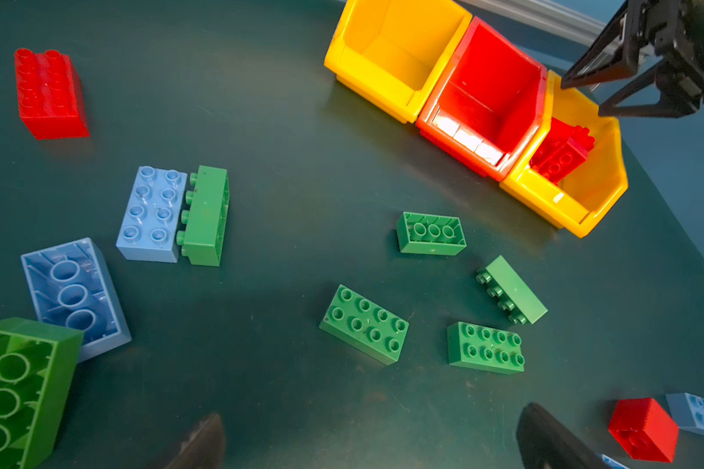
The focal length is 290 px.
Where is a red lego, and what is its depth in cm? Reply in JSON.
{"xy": [51, 109], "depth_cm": 21.0}
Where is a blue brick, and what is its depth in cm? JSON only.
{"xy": [66, 271], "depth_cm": 17.5}
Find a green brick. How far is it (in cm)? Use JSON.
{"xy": [355, 319], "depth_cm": 22.0}
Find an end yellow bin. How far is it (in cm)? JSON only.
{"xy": [402, 26], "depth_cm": 40.3}
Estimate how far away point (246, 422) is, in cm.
18.9
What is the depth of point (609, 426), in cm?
28.4
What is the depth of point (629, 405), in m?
0.286
